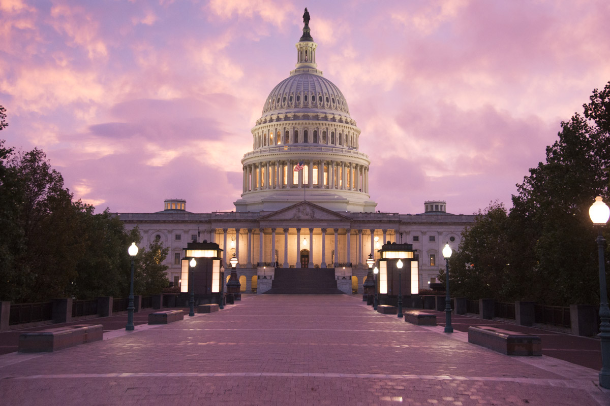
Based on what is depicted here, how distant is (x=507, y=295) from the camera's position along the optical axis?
44.1 meters

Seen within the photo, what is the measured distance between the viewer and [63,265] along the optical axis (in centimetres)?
3816

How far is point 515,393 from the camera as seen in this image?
13.3 m

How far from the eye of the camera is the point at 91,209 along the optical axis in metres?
51.1

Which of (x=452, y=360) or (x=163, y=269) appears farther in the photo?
(x=163, y=269)

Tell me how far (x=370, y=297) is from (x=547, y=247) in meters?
25.9

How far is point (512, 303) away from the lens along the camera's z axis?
35875 millimetres

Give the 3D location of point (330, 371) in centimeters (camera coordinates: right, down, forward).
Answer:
(64, 425, 1574)

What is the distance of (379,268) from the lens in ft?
181

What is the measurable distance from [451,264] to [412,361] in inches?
1560

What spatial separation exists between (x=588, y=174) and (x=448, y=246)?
359 inches

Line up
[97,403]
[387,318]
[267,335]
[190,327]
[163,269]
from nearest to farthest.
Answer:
[97,403], [267,335], [190,327], [387,318], [163,269]

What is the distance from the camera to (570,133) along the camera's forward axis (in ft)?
110

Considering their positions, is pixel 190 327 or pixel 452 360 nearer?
pixel 452 360

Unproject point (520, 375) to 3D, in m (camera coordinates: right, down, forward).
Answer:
(5.33, 4.28, 15.43)

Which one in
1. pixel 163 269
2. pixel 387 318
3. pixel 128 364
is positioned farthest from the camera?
pixel 163 269

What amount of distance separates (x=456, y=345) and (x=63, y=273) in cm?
2602

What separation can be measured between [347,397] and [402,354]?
6946mm

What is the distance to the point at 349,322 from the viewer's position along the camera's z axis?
33.8m

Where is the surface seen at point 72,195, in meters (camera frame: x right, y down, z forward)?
(-15.20, -0.48, 40.75)

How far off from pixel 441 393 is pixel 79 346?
12989 mm

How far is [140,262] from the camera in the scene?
198ft

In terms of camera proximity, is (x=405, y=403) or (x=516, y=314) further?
(x=516, y=314)
